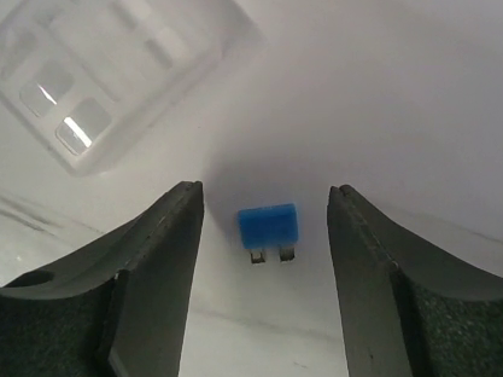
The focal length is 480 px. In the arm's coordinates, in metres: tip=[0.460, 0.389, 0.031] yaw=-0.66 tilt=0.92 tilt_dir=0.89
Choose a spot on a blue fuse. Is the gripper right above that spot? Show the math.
Blue fuse: at (265, 226)
Spot straight below the gripper: (256, 191)
Gap right in the image ≈ 0.004 m
Gap up in the image ≈ -0.011 m
Image right, in the arm's axes = (cos(yaw), sin(yaw)) = (cos(-0.66), sin(-0.66)) = (0.790, -0.613)
Image up, in the arm's axes = (-sin(yaw), cos(yaw)) = (0.613, 0.790)
Move = gap right × image right + gap up × image up = 0.004 × (0.790, -0.613) + (-0.011) × (0.613, 0.790) = (-0.004, -0.011) m
New position = tip + move = (0.460, 0.389) + (-0.004, -0.011) = (0.456, 0.378) m
Length of the move = √((-0.004)² + (-0.011)²) = 0.012 m
Lined up (within 0.02 m)? 0.012 < 0.02, so yes
